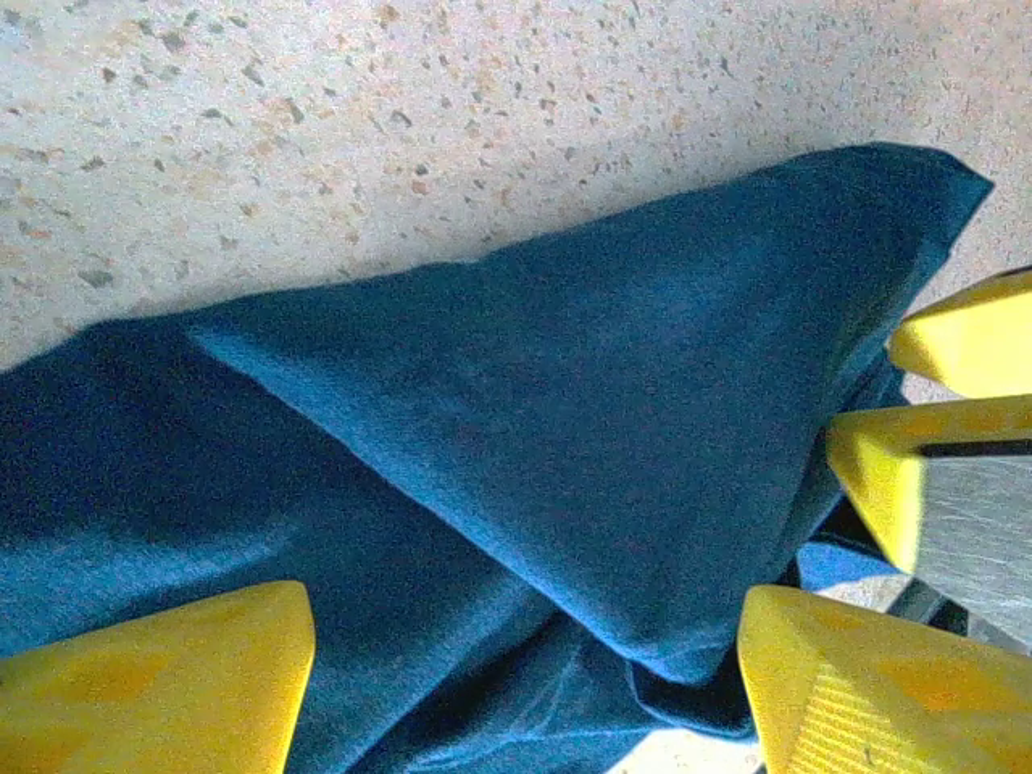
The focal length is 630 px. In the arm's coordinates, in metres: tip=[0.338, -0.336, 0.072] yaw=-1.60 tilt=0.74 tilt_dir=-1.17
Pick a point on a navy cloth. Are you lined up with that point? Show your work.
Navy cloth: pixel (528, 466)
Where the gripper would land if lowered vertically: (395, 530)
Gap right in the image ≈ 0.022 m
Gap up in the image ≈ 0.013 m
Image right, in the arm's axes = (cos(yaw), sin(yaw)) = (cos(-1.60), sin(-1.60)) = (-0.029, -1.000)
Image up, in the arm's axes = (-sin(yaw), cos(yaw)) = (1.000, -0.029)
Move = gap right * image right + gap up * image up = 0.022 * (-0.029, -1.000) + 0.013 * (1.000, -0.029) = (0.012, -0.022) m
Goal = tip + move = (0.338, -0.336) + (0.012, -0.022) = (0.350, -0.358) m
Length of the move = sqrt(0.012^2 + (-0.022)^2) = 0.025 m
Lined up (within 0.02 m)? 0.025 >= 0.02, so no
